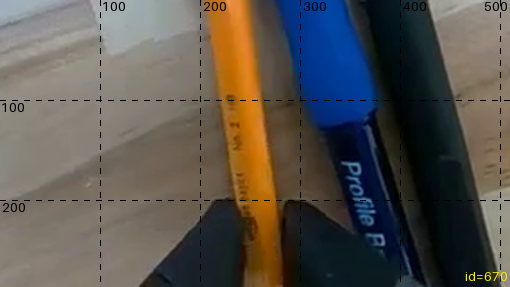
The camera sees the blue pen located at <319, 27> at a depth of 8.8 cm.
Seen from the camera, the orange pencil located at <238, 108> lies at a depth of 9.2 cm.
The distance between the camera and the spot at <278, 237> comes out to 9.9 cm.
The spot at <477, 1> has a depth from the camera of 9.4 cm.
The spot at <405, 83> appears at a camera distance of 9.4 cm.
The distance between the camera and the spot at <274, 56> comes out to 9.8 cm.
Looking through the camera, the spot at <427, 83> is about 9.4 cm away.
